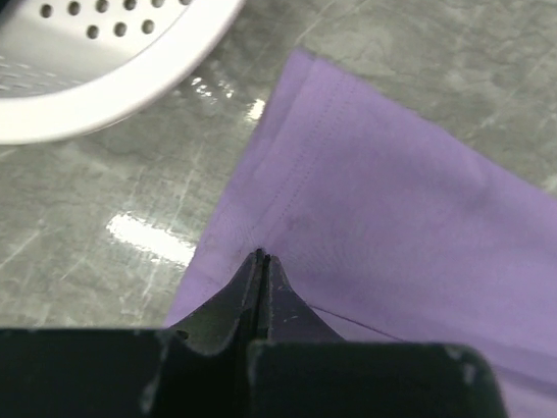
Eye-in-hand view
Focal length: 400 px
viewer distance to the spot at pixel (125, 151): 18.9 centimetres
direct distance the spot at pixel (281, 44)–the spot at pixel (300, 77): 1.7 centimetres
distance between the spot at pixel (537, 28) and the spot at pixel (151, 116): 18.3 centimetres
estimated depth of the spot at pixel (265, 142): 18.9 centimetres
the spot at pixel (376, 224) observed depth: 19.3 centimetres
